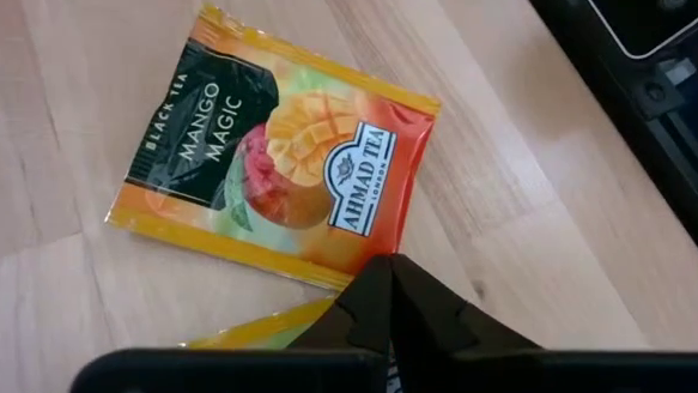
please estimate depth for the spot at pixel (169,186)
It's 103 millimetres away.

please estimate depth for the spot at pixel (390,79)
It's 137 millimetres away.

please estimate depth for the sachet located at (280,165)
It's 111 millimetres away.

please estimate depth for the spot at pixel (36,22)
It's 117 millimetres away.

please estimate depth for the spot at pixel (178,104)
It's 109 millimetres away.

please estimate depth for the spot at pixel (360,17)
It's 145 millimetres away.

